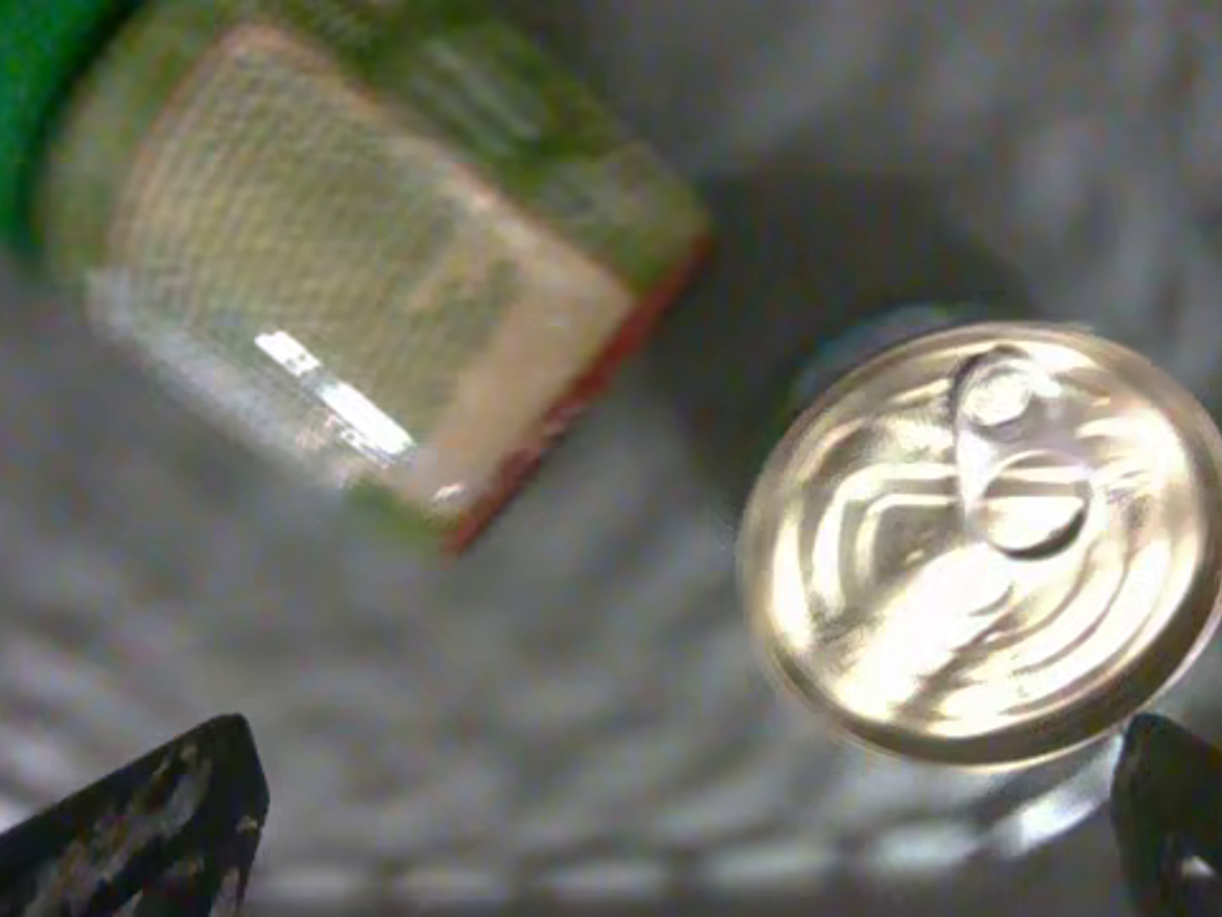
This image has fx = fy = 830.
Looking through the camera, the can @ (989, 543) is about 12 cm away.
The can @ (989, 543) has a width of 7 cm.
